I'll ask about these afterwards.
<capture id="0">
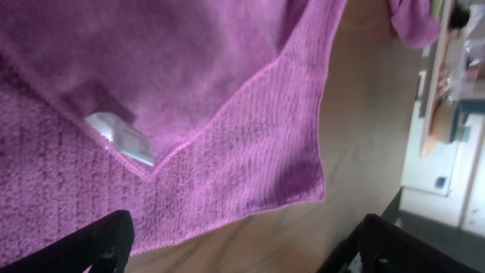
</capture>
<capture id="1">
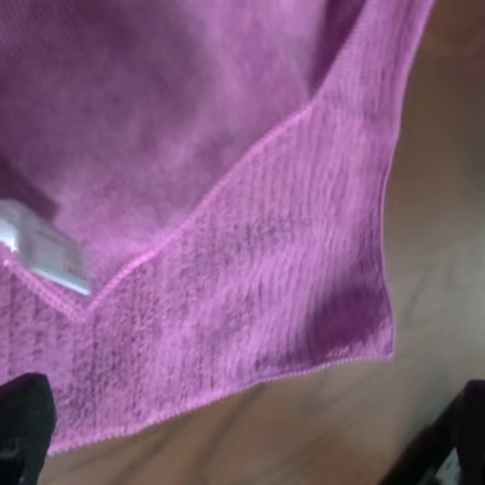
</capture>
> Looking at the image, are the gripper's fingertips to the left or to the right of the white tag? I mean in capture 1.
right
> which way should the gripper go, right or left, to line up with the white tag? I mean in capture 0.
left
